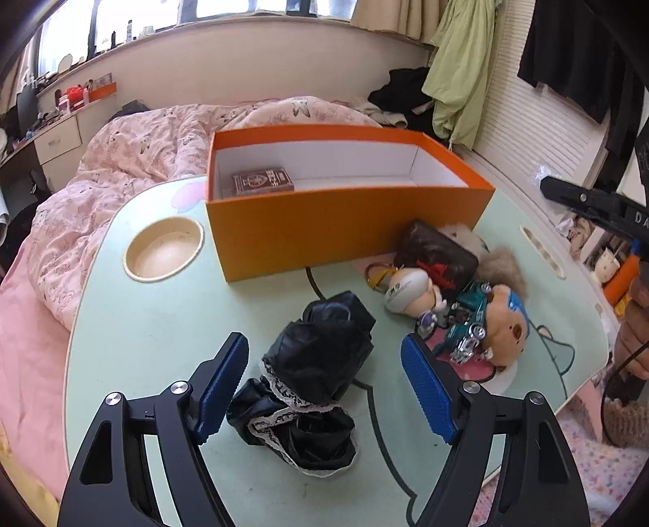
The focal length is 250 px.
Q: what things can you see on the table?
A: an open box, a small dark packet, black lace-trimmed fabric and some small toys
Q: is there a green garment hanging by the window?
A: yes, there is
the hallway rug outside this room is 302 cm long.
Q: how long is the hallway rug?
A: 302 cm
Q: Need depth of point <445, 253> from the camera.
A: 6.3 in
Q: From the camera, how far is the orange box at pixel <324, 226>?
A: 6.1 in
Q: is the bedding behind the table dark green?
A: no, the bedding is pink.
